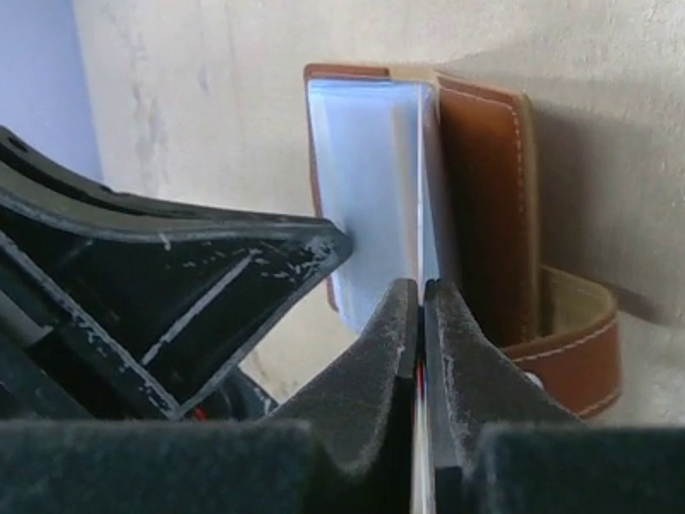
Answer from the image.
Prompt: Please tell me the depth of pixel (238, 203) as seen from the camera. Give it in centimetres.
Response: approximately 41.4 cm

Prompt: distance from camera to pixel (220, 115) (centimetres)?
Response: approximately 41.0 cm

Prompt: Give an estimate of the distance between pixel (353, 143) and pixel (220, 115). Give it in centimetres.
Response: approximately 17.6 cm

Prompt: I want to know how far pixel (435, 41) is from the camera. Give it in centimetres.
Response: approximately 22.3 cm

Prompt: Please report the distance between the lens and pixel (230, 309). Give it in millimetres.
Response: approximately 258 mm

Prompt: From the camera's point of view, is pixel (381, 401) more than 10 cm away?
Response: no

